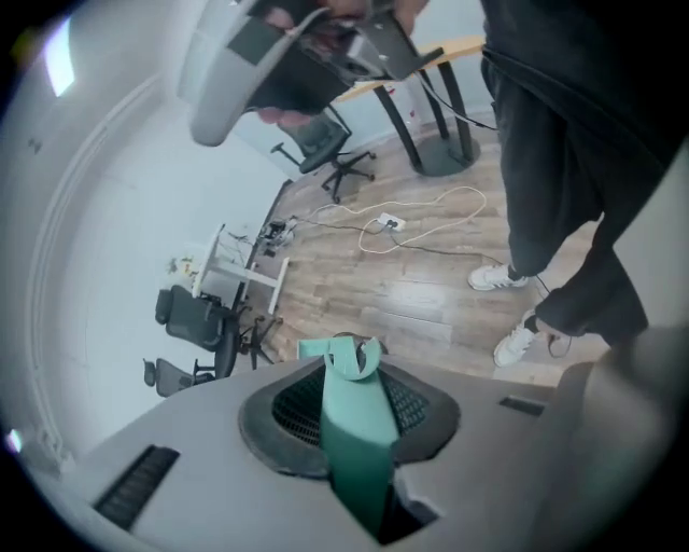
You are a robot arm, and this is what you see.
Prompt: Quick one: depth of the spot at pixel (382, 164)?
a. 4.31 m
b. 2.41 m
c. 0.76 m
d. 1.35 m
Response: d.

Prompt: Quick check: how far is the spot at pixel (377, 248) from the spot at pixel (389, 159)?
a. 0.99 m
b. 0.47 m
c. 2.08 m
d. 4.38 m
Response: a.

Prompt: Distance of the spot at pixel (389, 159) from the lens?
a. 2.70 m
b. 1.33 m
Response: b.

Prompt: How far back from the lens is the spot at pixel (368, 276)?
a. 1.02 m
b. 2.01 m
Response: a.

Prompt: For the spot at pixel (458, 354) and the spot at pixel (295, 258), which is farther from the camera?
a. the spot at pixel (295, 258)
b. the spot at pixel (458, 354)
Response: a.

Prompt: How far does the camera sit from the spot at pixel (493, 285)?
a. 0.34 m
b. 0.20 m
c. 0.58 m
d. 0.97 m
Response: c.

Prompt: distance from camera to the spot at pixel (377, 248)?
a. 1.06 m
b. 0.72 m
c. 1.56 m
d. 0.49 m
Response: a.

